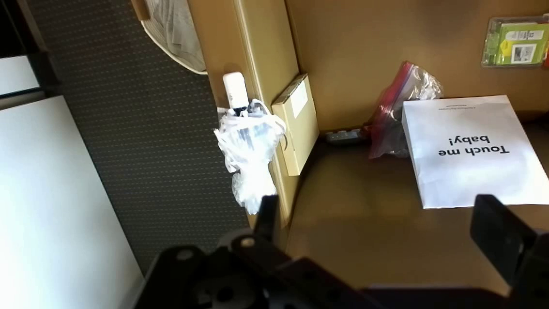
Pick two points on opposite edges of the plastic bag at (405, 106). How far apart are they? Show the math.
Actual size ≈ 22.6 cm
Edges: (377, 157), (425, 71)
Size in pixels = sqrt((425 - 377)^2 + (157 - 71)^2) = 98 px
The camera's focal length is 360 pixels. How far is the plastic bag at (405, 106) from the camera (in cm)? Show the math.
Distance from the camera = focal length * actual size / size in pixels = 360 * 22.6 / 98 = 83.0 cm
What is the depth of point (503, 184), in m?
0.662
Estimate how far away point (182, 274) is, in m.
0.100
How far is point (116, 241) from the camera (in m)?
1.911
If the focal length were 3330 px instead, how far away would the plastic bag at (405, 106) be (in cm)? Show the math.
Distance from the camera = focal length * actual size / size in pixels = 3330 * 22.6 / 98 = 767.9 cm
